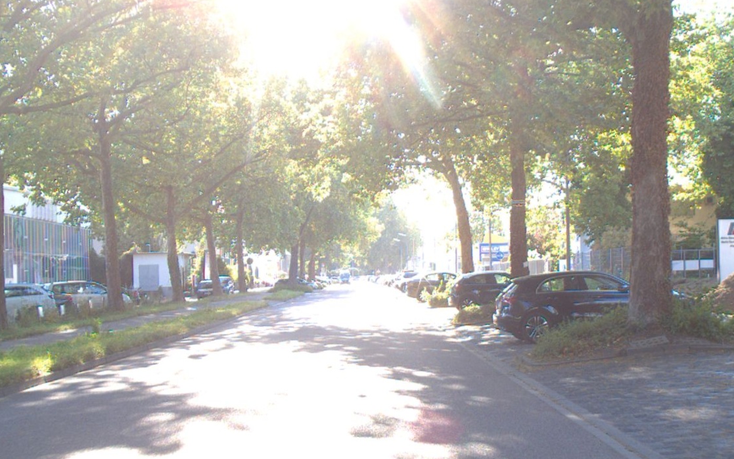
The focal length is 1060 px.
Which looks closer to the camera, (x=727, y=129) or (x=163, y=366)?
(x=163, y=366)

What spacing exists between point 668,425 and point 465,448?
2249 mm

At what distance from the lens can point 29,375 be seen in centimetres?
1636

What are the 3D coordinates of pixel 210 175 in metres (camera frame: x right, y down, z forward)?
(-9.82, -3.21, 67.13)

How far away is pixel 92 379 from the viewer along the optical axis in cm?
1665

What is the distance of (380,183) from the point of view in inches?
1627

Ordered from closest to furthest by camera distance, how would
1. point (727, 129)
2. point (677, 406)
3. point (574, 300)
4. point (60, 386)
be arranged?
1. point (677, 406)
2. point (60, 386)
3. point (574, 300)
4. point (727, 129)

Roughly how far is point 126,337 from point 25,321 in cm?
678

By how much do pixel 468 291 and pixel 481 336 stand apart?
16.3 meters

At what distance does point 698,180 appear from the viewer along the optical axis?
7615 centimetres

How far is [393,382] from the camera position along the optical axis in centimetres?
1462

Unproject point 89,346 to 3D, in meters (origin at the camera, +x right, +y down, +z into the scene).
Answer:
(-5.29, 2.11, 20.26)

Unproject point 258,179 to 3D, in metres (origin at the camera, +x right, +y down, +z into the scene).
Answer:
(-6.92, -3.00, 68.21)

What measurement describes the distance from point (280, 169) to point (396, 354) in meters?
43.8

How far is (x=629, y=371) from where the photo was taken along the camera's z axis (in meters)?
14.8

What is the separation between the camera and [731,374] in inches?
536

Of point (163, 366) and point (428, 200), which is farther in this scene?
point (428, 200)

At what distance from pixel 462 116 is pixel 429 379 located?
23908 millimetres

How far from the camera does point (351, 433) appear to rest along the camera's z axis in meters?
9.88

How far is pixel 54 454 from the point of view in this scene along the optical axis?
30.1ft

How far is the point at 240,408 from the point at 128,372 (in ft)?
20.5

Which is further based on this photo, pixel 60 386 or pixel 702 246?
pixel 702 246

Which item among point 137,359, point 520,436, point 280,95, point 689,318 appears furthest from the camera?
point 280,95
